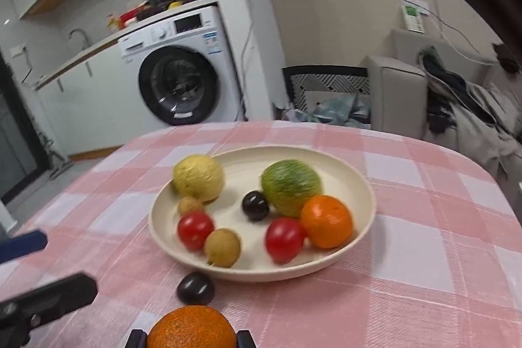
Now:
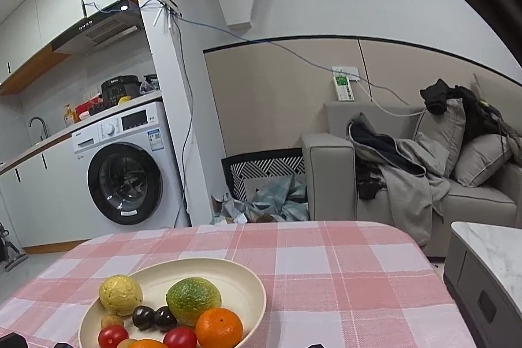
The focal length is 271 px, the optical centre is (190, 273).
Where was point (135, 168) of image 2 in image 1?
[189, 71]
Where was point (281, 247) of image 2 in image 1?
[369, 152]
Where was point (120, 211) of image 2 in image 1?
[174, 113]
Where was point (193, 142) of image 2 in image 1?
[254, 47]
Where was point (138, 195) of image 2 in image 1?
[193, 98]
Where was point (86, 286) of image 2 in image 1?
[150, 175]
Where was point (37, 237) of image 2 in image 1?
[84, 144]
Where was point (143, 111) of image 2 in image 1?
[198, 15]
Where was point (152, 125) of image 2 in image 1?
[208, 28]
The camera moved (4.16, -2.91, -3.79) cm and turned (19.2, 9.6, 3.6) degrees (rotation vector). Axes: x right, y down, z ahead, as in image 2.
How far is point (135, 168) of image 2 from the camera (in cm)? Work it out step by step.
Same point in image 1: (189, 71)
Lens distortion: too large to triangulate
Estimated depth ≈ 151.5 cm
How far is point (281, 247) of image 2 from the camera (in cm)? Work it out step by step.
Same point in image 1: (369, 152)
Lens distortion: too large to triangulate
Estimated depth ≈ 38.5 cm
